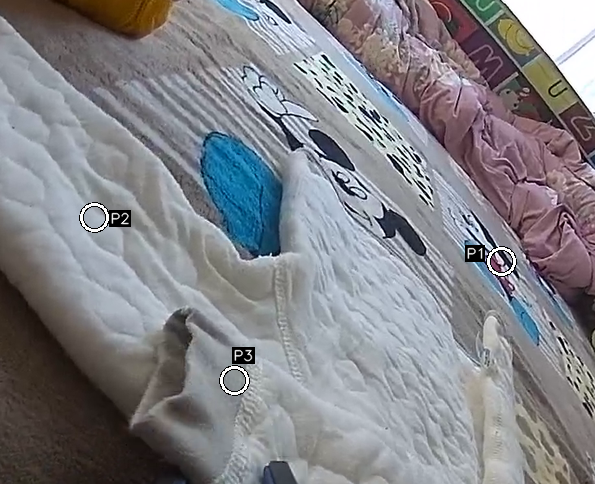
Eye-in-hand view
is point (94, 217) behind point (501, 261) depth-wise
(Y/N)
N

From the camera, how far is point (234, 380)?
about 153 millimetres

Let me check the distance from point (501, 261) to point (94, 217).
about 909 millimetres

